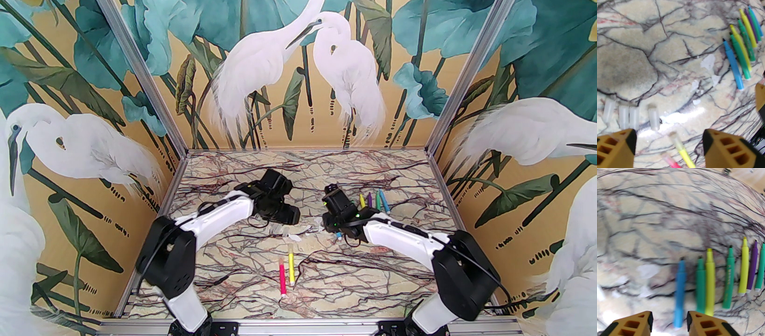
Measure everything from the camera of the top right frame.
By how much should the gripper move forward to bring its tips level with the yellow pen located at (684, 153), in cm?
3.1 centimeters
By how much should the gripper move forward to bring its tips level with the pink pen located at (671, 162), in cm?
1.9 centimeters
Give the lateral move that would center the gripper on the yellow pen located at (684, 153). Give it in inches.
1.4 inches to the right
